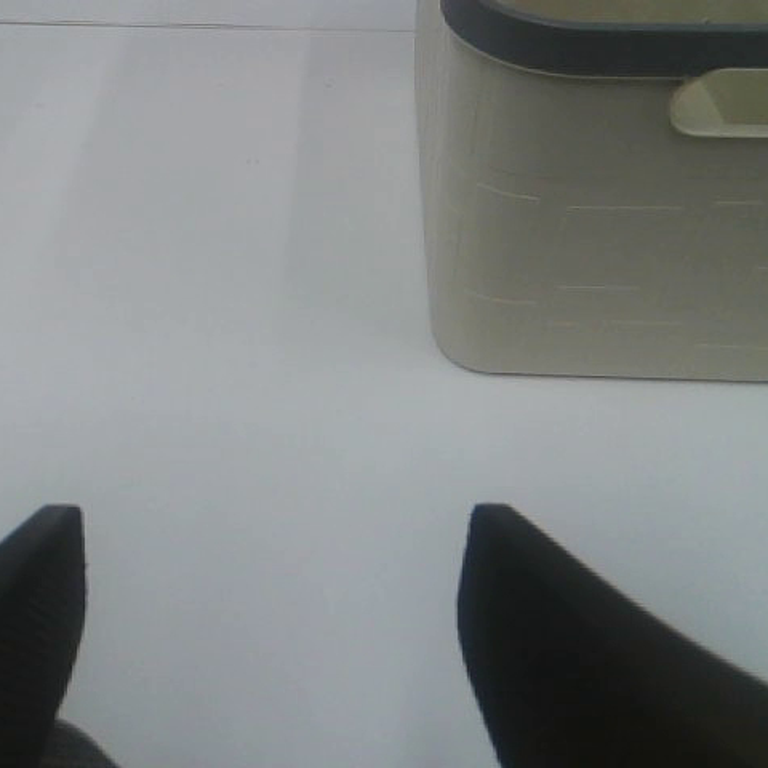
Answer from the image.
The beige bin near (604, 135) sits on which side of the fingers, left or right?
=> Right, that's it.
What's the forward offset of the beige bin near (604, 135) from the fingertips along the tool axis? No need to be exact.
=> Around 8 in forward.
